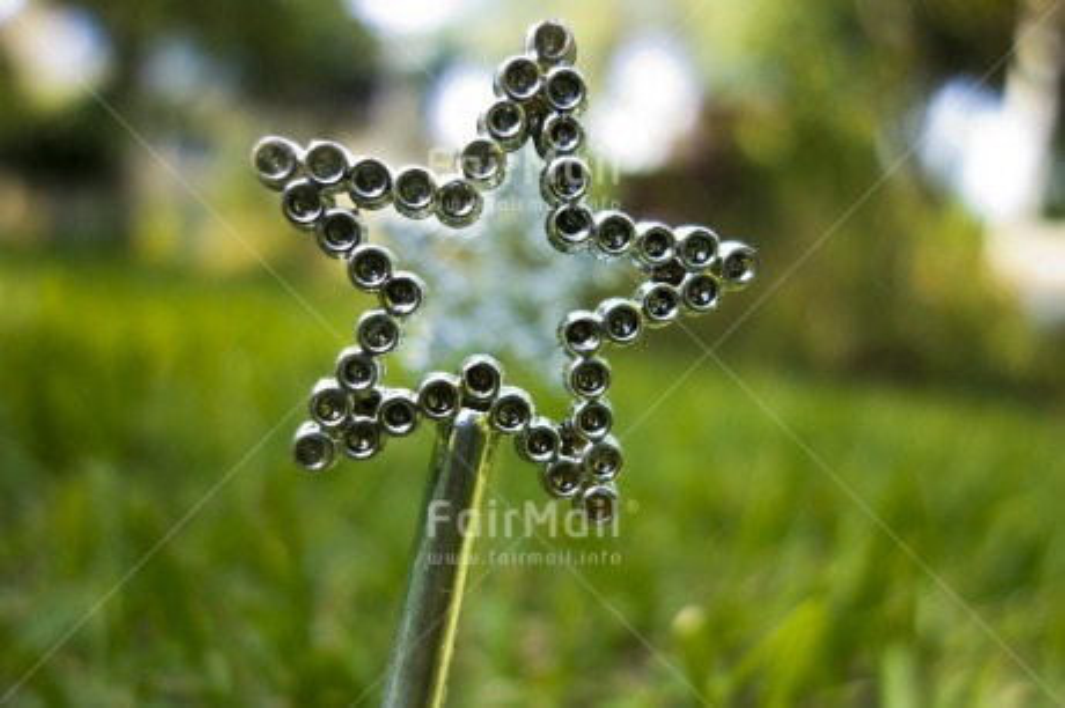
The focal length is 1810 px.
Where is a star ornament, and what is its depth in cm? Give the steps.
Location: (457, 207)
Edges: (285, 216), (711, 308)
Size in pixels = √((711 − 285)² + (308 − 216)²) = 436 px
Actual size ≈ 6.9 cm
Distance from the camera = focal length × actual size / size in pixels = 1810 × 6.9 / 436 = 28.6 cm
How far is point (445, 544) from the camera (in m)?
0.28
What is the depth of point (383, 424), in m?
0.29
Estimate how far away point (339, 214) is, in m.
0.28
